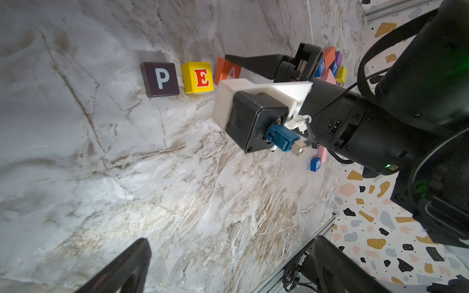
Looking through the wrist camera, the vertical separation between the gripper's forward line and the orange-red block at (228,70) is 81 millimeters up.
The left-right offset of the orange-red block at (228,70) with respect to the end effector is 4 millimeters to the left.
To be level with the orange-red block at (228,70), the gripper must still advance 159 millimeters.
